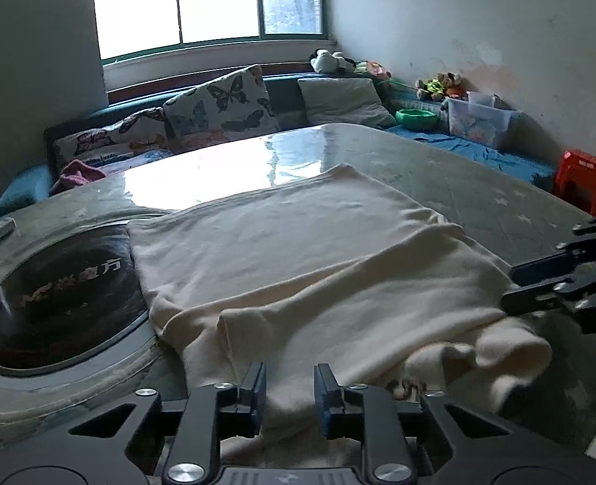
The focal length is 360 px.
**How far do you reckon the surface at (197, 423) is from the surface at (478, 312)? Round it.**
Approx. 19 centimeters

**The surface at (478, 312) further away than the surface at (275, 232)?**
No

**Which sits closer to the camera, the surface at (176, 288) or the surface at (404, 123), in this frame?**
The surface at (176, 288)

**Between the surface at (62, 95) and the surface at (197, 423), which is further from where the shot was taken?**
The surface at (62, 95)

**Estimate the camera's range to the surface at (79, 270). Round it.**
Approx. 31 centimeters

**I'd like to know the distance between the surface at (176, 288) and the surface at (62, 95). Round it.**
Approx. 195 centimeters

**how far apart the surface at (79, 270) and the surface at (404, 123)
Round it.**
Approx. 219 centimeters

